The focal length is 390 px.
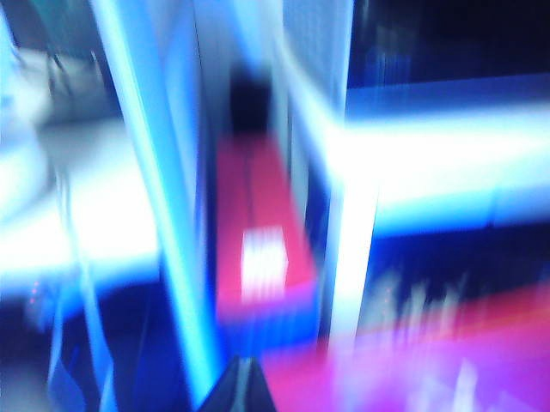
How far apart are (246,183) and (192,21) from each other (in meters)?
0.390

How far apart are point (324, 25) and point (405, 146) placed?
0.143 meters

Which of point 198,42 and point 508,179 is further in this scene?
point 198,42

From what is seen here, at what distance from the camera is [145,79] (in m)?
0.264

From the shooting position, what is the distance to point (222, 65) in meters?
0.902

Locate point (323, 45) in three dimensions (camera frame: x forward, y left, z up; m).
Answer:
(0.397, -0.042, 0.163)

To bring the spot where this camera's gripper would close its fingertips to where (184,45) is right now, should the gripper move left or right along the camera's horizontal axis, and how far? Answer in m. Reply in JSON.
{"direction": "left", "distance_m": 0.127}

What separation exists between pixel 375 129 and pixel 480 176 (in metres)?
0.128

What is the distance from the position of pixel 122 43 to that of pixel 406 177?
278mm

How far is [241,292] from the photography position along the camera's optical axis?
0.419m

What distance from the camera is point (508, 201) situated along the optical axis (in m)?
0.426

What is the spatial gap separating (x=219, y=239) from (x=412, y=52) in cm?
30.1

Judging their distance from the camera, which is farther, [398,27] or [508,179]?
[508,179]

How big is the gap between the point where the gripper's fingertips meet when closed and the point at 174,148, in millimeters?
261

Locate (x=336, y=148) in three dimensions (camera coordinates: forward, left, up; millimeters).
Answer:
(364, -50, 54)

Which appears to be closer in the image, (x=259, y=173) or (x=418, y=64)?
(x=418, y=64)

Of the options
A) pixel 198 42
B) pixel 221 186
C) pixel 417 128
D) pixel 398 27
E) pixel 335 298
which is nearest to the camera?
pixel 398 27

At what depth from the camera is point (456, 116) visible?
0.358 m

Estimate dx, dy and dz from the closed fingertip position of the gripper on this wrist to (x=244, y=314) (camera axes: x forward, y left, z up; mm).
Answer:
(336, 33, -81)

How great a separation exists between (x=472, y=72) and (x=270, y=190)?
0.312 metres

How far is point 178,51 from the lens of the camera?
1.521ft

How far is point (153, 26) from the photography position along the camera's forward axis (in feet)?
1.031

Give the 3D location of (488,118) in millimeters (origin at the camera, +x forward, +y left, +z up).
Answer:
(362, -190, 82)

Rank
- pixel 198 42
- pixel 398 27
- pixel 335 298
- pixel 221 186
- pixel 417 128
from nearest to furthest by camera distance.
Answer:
1. pixel 398 27
2. pixel 417 128
3. pixel 335 298
4. pixel 221 186
5. pixel 198 42

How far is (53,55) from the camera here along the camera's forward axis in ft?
2.147

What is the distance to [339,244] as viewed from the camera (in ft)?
1.443

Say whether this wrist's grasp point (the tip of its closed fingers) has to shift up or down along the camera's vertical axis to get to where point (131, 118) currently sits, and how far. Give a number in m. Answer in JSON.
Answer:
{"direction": "up", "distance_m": 0.097}
